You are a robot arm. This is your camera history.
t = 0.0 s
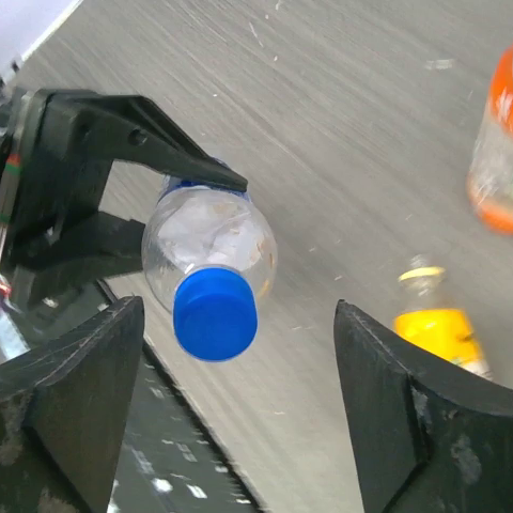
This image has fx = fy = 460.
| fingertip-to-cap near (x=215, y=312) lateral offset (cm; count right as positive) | -0.7 |
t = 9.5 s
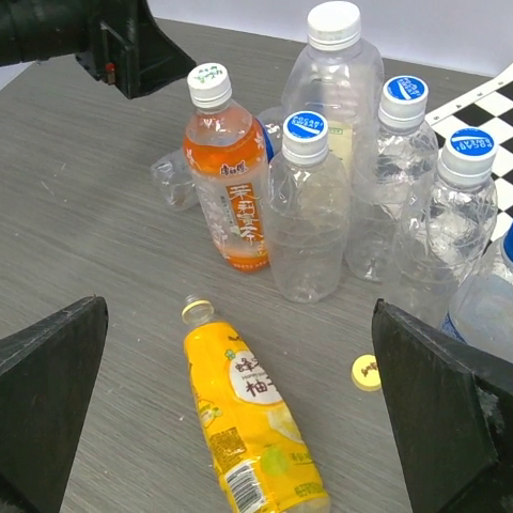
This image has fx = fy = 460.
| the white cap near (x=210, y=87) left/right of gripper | left |
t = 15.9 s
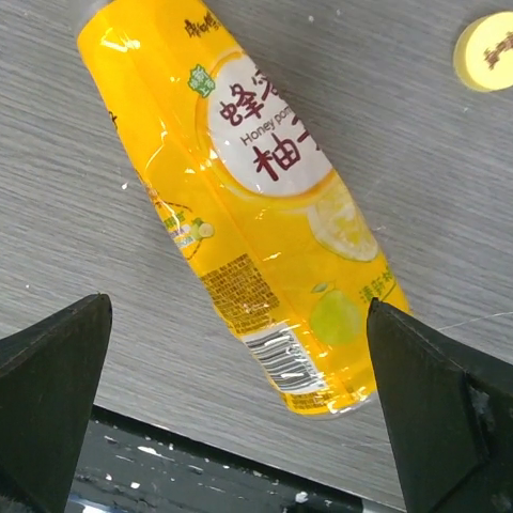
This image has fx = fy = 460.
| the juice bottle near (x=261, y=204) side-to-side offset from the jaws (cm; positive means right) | 0.9 |
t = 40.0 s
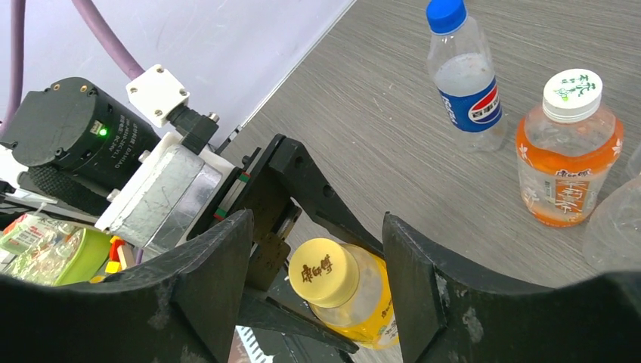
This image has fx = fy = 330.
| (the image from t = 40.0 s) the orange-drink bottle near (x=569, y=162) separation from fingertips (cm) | 20.3 |
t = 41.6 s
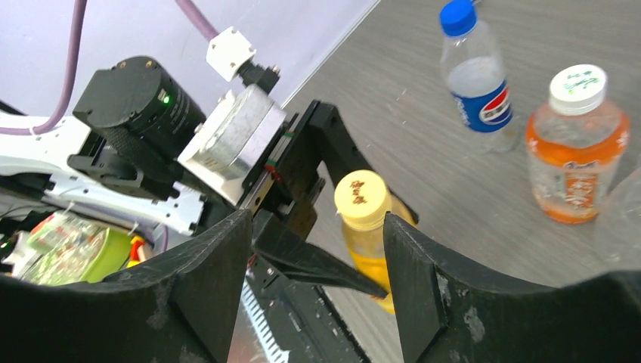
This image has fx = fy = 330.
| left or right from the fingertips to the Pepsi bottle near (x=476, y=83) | right |
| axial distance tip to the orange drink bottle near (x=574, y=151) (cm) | 9.5 |
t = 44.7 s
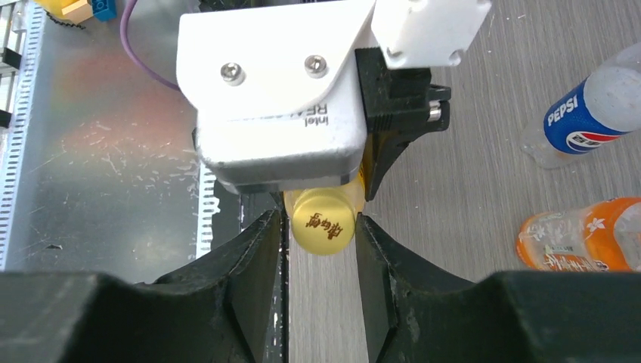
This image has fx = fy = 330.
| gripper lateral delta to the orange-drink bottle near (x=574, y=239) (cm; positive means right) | 21.5 |
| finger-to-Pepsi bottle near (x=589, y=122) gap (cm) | 28.6 |
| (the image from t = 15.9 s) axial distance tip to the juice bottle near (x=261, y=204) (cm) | 3.9 |
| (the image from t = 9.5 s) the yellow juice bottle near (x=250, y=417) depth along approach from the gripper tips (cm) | 4.9 |
